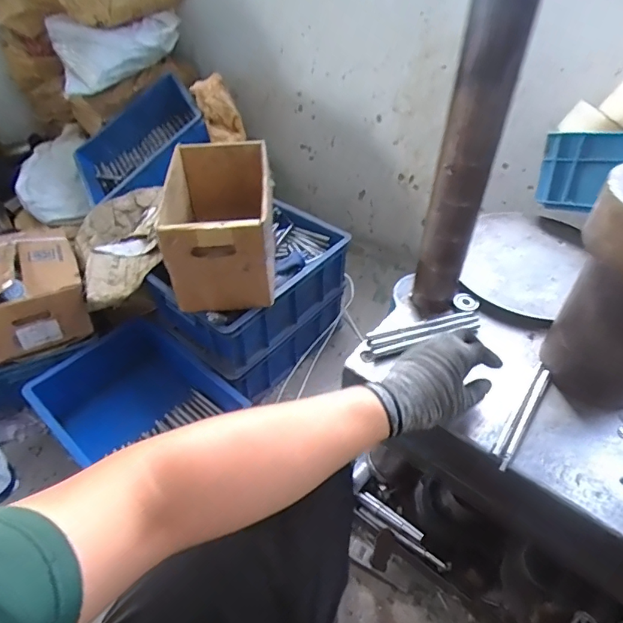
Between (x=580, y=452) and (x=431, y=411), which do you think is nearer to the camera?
(x=431, y=411)

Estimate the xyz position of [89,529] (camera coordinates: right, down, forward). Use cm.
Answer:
(-15.8, 15.5, 33.3)

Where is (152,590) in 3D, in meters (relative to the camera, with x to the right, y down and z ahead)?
(-0.150, 0.263, 0.440)

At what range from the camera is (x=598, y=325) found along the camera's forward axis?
51.6cm

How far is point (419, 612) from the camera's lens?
2.611 ft

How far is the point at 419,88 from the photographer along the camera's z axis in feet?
3.71

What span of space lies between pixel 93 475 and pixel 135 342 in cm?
76.8

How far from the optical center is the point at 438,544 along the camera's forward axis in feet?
2.63

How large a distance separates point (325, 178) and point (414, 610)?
3.742ft

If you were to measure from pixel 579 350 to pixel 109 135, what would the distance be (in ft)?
4.30

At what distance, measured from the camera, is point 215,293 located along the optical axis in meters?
0.88

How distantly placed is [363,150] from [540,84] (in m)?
0.48

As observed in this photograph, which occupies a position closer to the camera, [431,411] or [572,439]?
[431,411]

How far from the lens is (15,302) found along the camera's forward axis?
93.1cm

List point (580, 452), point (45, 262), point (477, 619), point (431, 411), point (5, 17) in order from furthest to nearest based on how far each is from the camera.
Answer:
1. point (5, 17)
2. point (45, 262)
3. point (477, 619)
4. point (580, 452)
5. point (431, 411)

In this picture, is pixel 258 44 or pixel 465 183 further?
pixel 258 44

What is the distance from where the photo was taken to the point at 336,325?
46.62 inches

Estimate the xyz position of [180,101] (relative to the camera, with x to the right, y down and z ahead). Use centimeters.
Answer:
(-38.6, -61.6, 137.0)

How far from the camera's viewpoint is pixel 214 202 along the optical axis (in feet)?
3.39

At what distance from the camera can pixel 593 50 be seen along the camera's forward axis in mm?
891

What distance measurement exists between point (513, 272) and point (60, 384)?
939 mm

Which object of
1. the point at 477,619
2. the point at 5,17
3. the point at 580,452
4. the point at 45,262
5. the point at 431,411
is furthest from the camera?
the point at 5,17

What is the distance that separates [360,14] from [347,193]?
1.563 feet
